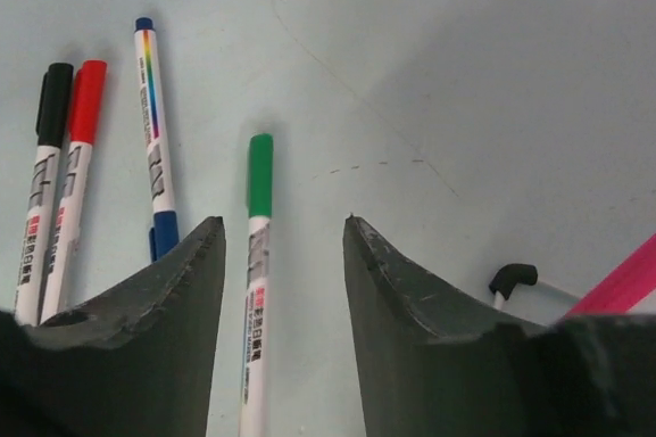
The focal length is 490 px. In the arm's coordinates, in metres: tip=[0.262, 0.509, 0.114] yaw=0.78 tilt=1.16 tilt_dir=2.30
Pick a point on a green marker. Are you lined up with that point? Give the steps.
Green marker: pixel (260, 143)
Going straight down, the gripper lands at: (264, 257)
Offset right in the picture ≈ -0.003 m
Offset up in the picture ≈ 0.055 m
Picture right, in the arm's axes = (cos(yaw), sin(yaw)) = (cos(0.78), sin(0.78)) = (0.711, 0.703)
Picture up, in the arm's axes = (-sin(yaw), cos(yaw)) = (-0.703, 0.711)
Move = offset right × picture right + offset up × picture up = -0.003 × (0.711, 0.703) + 0.055 × (-0.703, 0.711) = (-0.041, 0.037) m
New position = tip + move = (0.262, 0.509) + (-0.041, 0.037) = (0.221, 0.546) m
Distance to move = √((-0.041)² + 0.037²) = 0.055 m
Lined up (within 0.02 m)? 0.055 ≥ 0.02, so no
